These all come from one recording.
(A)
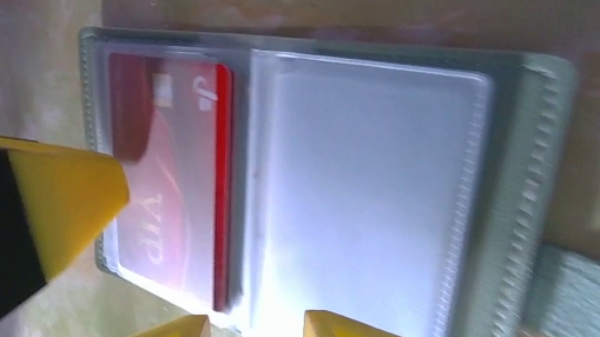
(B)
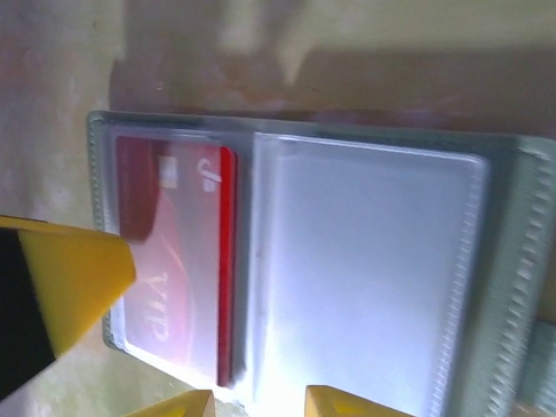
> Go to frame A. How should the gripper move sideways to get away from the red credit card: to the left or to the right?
Right.
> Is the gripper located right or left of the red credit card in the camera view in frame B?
Right.
